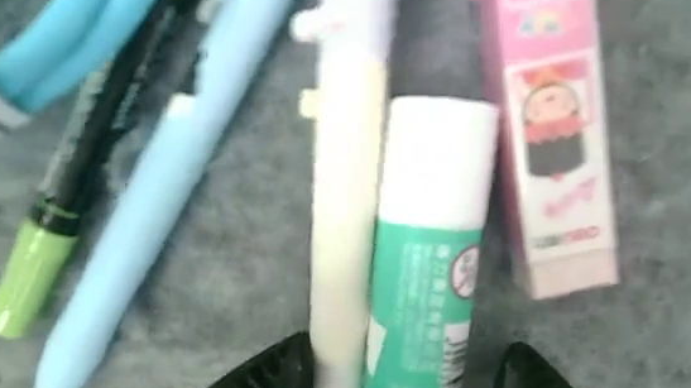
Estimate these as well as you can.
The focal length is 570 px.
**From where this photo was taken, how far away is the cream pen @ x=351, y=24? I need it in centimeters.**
Approximately 10.5 cm

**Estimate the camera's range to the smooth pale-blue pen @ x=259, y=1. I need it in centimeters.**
Approximately 10.9 cm

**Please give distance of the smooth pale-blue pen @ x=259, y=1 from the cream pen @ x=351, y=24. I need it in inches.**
Approximately 0.7 in

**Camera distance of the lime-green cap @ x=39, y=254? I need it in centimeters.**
Approximately 12.1 cm

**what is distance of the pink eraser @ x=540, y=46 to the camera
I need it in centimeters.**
Approximately 10.3 cm

